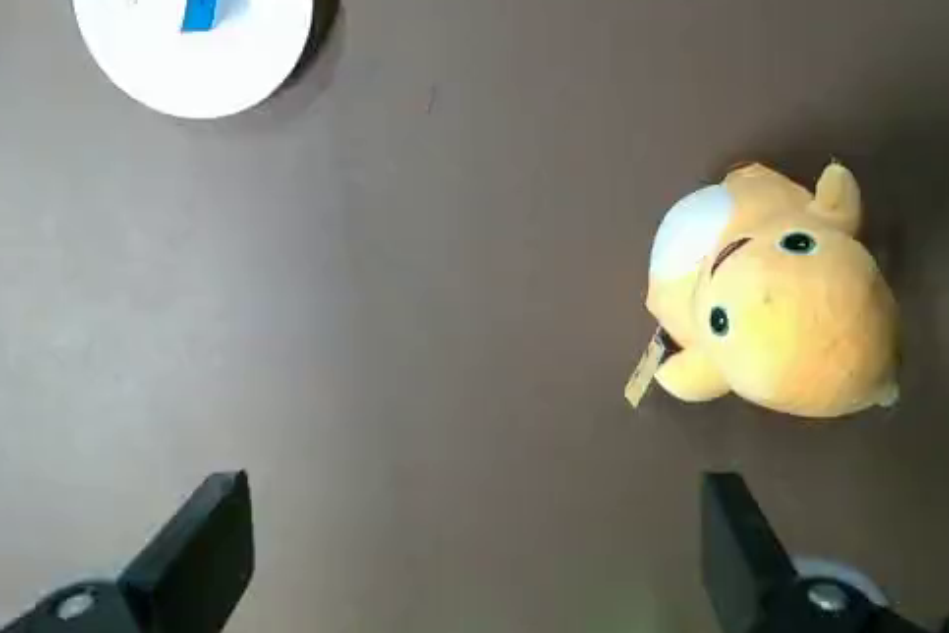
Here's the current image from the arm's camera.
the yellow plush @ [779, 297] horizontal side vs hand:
Right.
